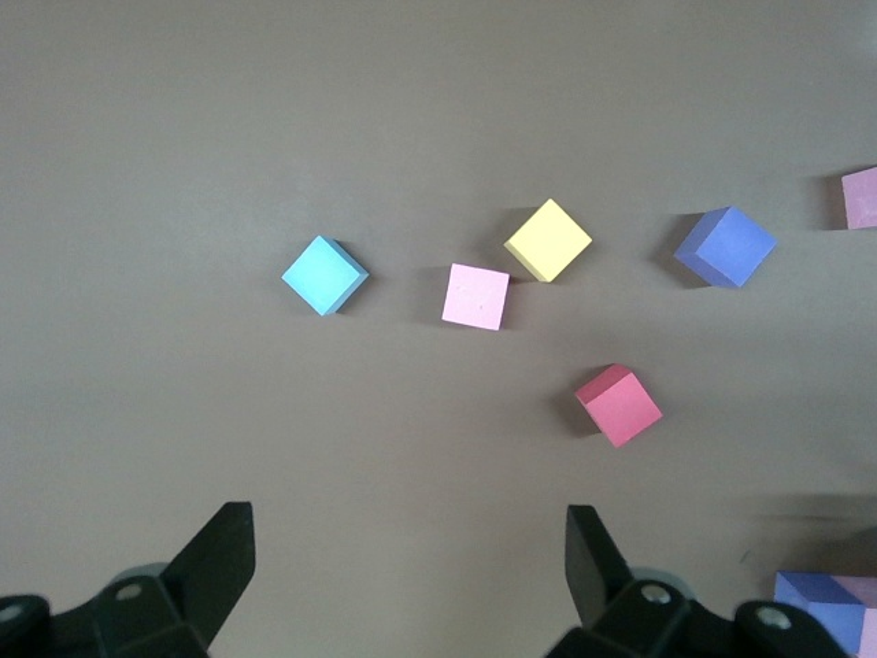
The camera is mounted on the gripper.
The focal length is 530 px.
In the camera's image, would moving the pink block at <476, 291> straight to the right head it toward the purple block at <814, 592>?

yes

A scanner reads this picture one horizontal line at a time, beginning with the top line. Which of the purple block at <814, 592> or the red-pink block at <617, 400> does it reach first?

the red-pink block

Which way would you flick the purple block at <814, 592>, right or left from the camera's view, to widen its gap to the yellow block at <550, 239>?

right

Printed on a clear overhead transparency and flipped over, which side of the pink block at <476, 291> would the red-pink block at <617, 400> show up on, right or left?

left

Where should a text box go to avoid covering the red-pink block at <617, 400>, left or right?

left

